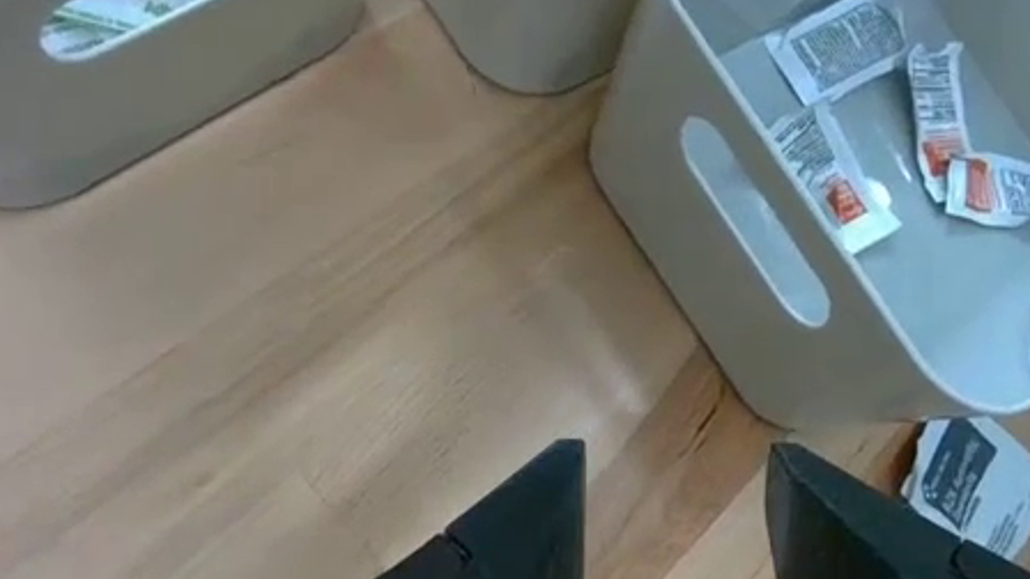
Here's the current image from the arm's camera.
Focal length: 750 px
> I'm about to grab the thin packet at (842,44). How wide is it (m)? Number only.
0.030
